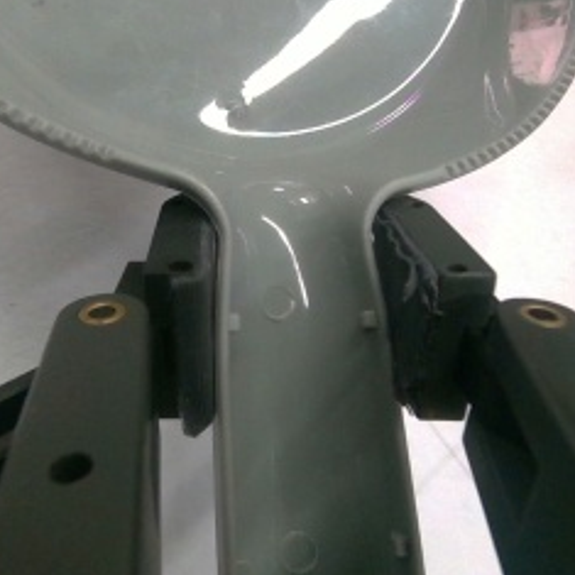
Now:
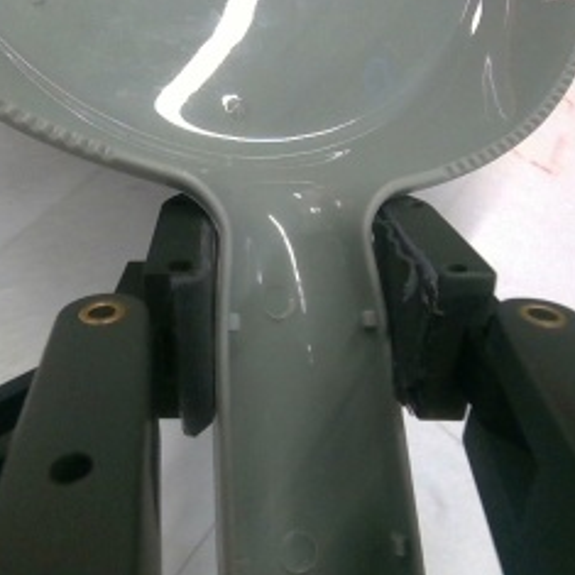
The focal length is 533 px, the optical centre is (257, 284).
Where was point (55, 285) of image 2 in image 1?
hidden
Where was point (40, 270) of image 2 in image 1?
hidden
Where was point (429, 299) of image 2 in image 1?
on the gripper
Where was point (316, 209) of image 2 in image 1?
moved
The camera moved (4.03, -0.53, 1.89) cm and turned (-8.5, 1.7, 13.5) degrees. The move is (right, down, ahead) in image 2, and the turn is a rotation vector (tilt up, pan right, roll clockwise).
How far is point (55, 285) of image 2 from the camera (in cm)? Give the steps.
In image 1: hidden, so can't triangulate
Depth by eye ≈ 14.8 cm
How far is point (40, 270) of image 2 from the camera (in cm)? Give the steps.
In image 1: hidden, so can't triangulate
Depth by eye ≈ 14.8 cm
